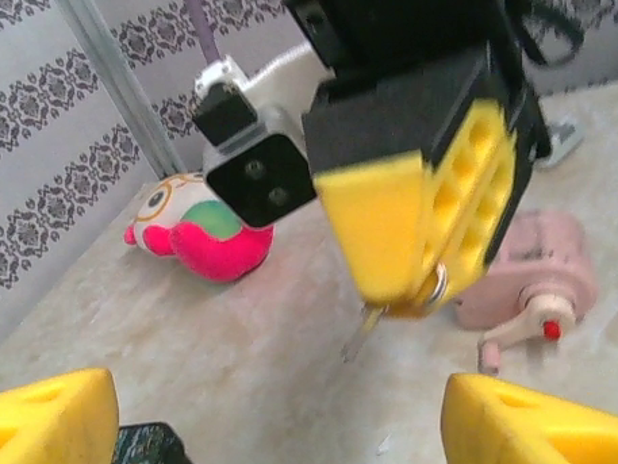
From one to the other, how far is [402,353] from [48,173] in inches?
22.42

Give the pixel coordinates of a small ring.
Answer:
(438, 288)

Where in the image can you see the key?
[364, 333]

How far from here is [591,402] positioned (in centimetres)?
30.9

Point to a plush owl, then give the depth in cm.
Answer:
[196, 234], 48.7 cm

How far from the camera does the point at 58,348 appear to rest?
1.834ft

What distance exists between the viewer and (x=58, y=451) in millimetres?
71

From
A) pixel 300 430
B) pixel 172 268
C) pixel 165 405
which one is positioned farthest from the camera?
pixel 172 268

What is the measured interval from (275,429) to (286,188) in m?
0.212

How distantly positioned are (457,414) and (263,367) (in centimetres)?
35.0

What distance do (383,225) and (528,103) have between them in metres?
0.069

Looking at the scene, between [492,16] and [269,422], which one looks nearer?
[492,16]

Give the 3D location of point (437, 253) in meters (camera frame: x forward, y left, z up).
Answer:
(0.141, -0.033, -0.005)

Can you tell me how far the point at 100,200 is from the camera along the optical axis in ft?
2.611

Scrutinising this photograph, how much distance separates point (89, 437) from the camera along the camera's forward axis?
8.3cm

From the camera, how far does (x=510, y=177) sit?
0.543 ft

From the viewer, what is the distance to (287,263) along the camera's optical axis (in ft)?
1.745

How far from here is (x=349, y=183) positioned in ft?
0.468

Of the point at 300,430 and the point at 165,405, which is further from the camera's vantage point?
the point at 165,405

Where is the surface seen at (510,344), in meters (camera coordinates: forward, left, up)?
(0.352, -0.129, -0.072)
